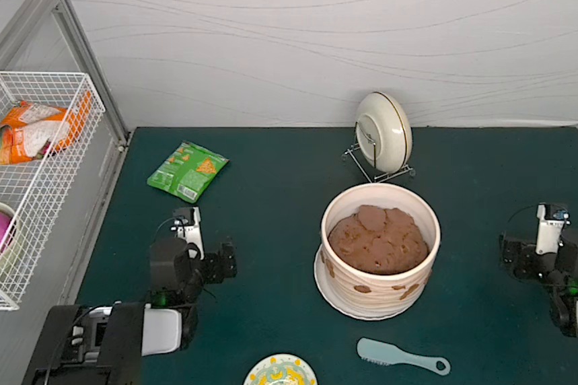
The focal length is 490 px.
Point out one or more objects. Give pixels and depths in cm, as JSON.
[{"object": "white ceramic pot with mud", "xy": [378, 251], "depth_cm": 89.0}, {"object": "green snack packet", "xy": [188, 171], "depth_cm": 111.5}, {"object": "cream plate on rack", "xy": [383, 136], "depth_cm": 101.2}]
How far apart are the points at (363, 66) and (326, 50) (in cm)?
10.0
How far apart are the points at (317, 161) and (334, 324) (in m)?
0.40
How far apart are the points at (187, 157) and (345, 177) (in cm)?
36.9
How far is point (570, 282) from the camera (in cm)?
75.6
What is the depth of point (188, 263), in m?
0.76
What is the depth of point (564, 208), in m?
0.84
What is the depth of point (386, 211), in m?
0.94
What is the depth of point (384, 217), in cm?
92.5
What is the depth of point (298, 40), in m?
1.10
